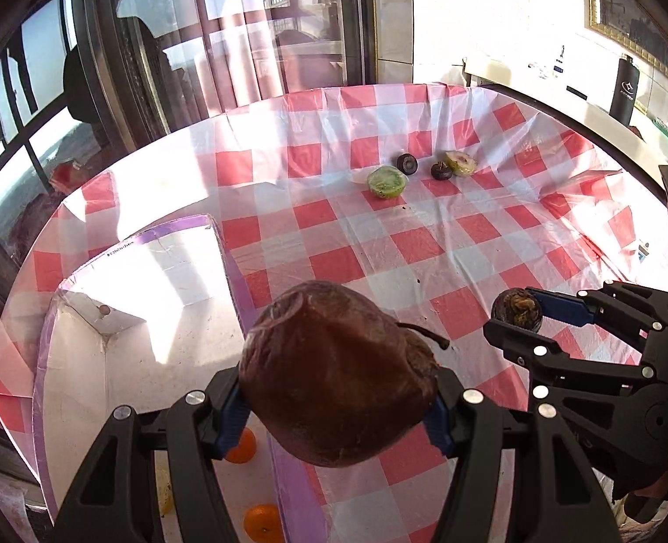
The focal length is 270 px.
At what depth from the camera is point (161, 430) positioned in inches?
2.36

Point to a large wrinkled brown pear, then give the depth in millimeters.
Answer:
[337, 375], 64 millimeters

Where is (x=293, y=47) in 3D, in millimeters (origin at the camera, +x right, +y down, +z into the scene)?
(-95, -529, 471)

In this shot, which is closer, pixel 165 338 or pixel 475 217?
pixel 165 338

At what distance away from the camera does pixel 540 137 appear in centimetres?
34.4

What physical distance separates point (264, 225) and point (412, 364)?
0.358 metres

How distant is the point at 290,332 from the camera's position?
2.76 inches

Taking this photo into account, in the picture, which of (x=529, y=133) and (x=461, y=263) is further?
(x=529, y=133)

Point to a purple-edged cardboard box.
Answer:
[245,296]

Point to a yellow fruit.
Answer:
[166, 493]

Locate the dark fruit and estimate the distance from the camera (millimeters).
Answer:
(516, 311), 138 millimeters

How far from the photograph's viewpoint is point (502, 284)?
11.67 inches

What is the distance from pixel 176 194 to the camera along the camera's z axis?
34.3 cm

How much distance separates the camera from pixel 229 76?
0.473 metres

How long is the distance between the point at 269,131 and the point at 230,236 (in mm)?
166

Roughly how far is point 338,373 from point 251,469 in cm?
21.5

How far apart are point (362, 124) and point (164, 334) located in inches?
16.62

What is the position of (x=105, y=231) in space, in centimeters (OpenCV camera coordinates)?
(-34.2, -6.3, 29.5)

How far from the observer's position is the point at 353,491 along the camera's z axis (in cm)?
17.6

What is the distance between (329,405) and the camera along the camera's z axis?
0.205ft

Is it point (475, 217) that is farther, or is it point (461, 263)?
point (475, 217)
